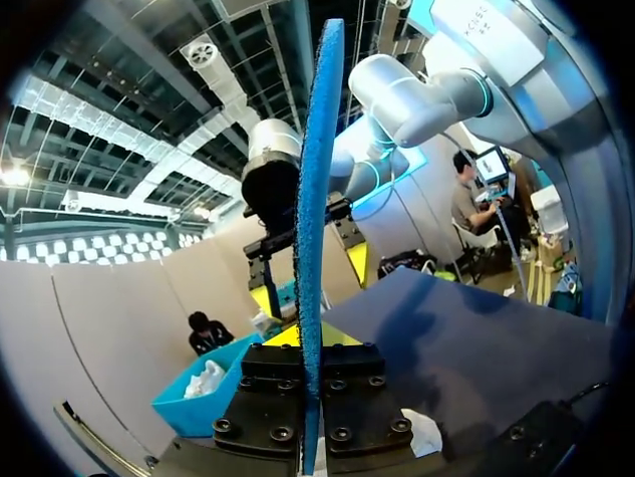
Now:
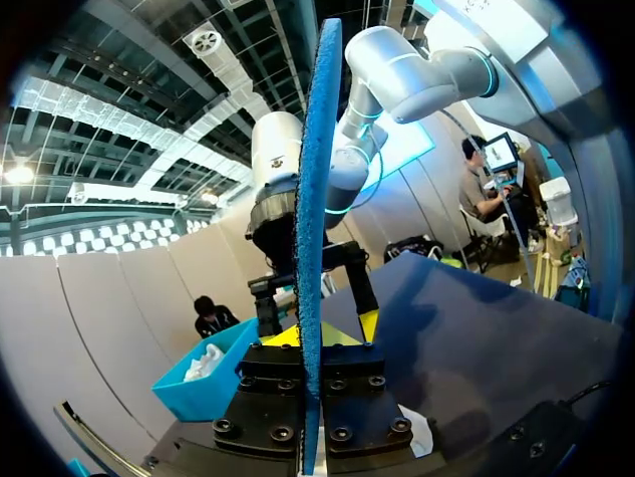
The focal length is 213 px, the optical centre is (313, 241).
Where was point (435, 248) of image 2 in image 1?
[429, 262]
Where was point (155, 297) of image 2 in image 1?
[149, 311]
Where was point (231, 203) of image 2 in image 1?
[223, 217]
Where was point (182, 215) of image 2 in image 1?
[174, 228]
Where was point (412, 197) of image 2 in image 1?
[405, 212]
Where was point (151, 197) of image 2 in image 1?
[144, 209]
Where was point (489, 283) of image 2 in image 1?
[483, 294]
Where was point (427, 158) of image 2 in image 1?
[420, 173]
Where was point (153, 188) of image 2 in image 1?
[146, 200]
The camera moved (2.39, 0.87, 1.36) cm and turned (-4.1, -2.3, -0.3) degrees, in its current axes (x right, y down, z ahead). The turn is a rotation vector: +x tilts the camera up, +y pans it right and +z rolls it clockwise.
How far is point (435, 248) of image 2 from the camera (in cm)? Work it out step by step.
Same point in image 1: (429, 262)
Lens distortion: too large to triangulate
Depth by eye ≈ 145.2 cm
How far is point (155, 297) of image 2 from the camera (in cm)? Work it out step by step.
Same point in image 1: (149, 311)
Lens distortion: too large to triangulate
Depth by eye ≈ 168.8 cm
